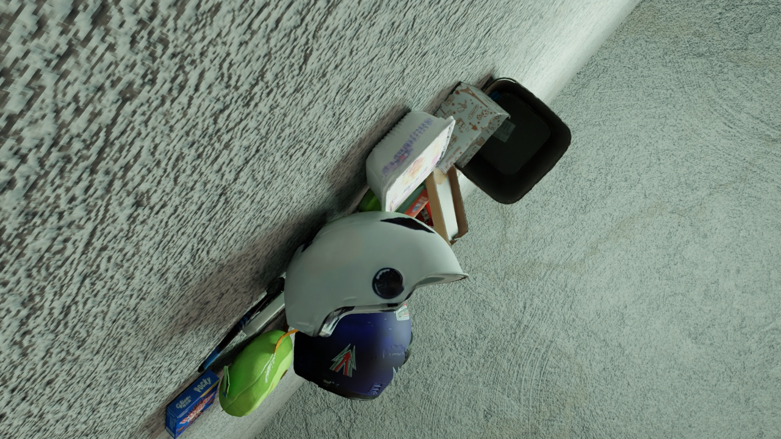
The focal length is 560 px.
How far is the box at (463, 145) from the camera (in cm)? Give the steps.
Edge pixels: (482, 91), (432, 226)
Actual size ≈ 24.6 cm
Size in the image = √((482 − 432)² + (226 − 91)²) = 144 px
Depth = focal length × actual size ÷ size in the image = 560 × 24.6 ÷ 144 = 95.7 cm
